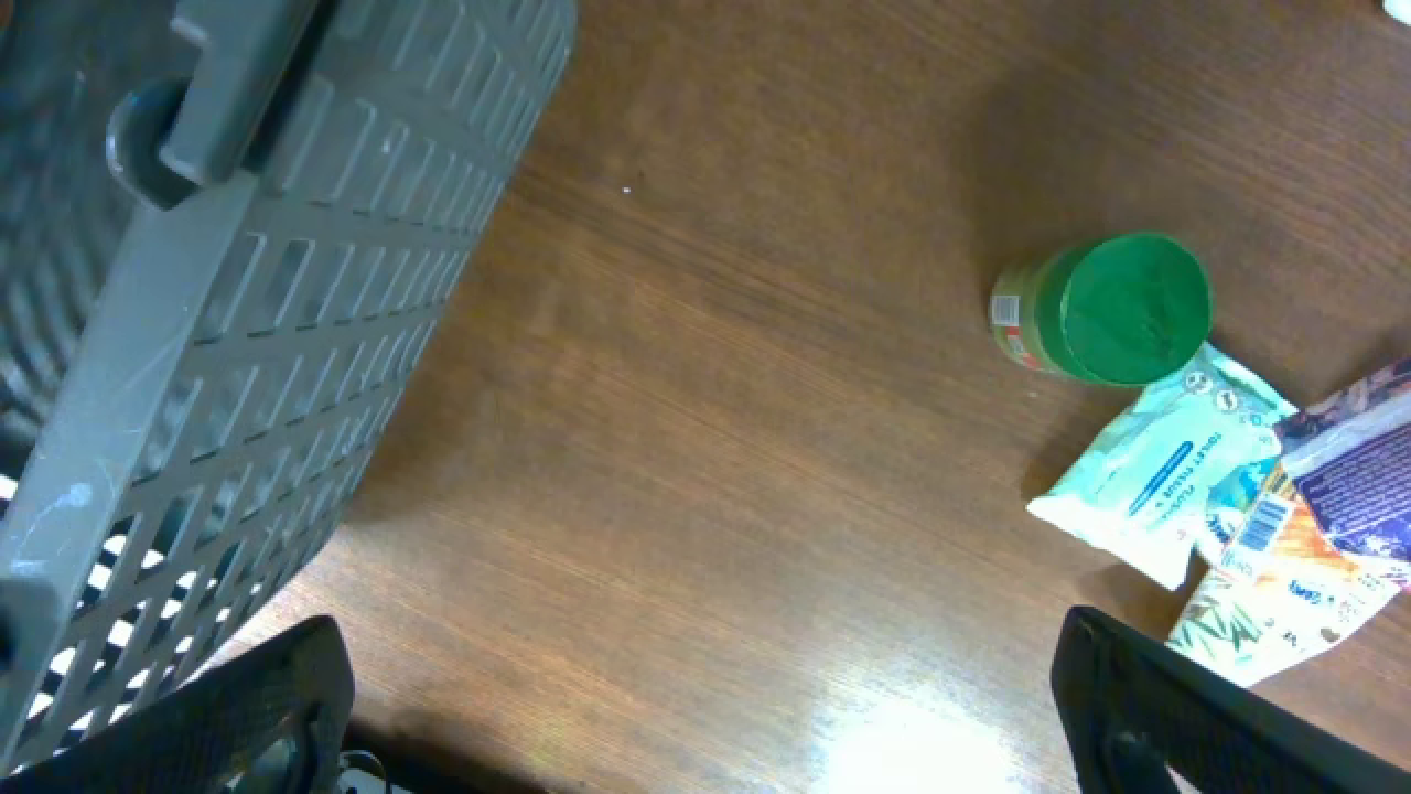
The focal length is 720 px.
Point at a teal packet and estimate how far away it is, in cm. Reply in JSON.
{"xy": [1154, 495], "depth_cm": 36.0}
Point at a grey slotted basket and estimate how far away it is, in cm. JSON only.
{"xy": [281, 283], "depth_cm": 17.5}
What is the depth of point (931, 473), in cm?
39.8
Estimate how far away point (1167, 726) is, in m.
0.073
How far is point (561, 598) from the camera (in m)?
0.408
